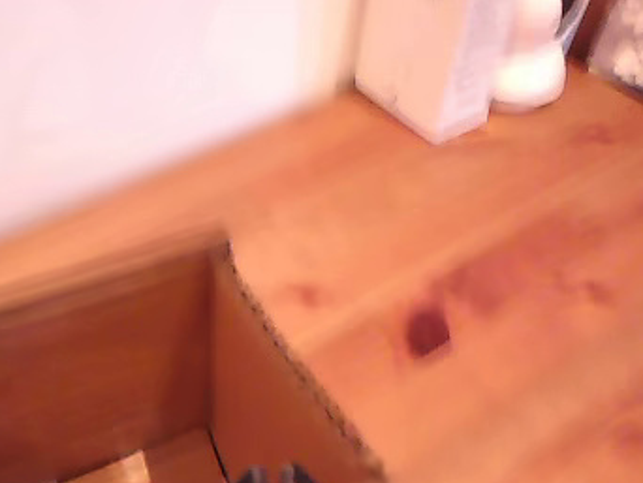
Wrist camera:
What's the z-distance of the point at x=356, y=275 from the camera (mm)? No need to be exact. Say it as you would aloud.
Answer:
Four hundred eighty-seven millimetres.
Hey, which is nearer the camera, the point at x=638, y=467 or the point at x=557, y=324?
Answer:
The point at x=638, y=467.
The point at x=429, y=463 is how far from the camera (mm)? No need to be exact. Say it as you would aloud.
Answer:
Three hundred ninety-six millimetres.
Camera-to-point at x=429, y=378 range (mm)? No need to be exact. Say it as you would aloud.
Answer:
Four hundred thirty-five millimetres.
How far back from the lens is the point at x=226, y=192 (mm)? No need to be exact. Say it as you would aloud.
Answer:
Five hundred thirty-two millimetres.
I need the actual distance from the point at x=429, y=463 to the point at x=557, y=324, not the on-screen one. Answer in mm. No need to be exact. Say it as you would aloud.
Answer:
One hundred twenty-two millimetres.
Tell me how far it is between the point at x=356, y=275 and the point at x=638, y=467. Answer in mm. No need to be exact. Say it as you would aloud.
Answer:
One hundred seventy-three millimetres.
